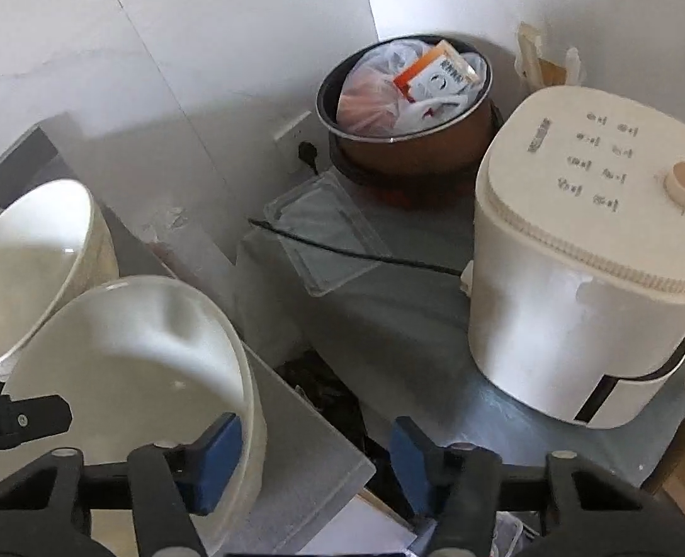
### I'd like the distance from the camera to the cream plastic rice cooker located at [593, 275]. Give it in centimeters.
24.9 cm.

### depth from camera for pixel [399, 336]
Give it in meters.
0.532 m.

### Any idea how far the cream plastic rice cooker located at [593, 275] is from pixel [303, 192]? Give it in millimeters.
488 mm.

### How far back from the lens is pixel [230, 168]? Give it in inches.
27.9 in.

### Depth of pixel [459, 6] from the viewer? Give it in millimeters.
612 mm.

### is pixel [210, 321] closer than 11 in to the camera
Yes.

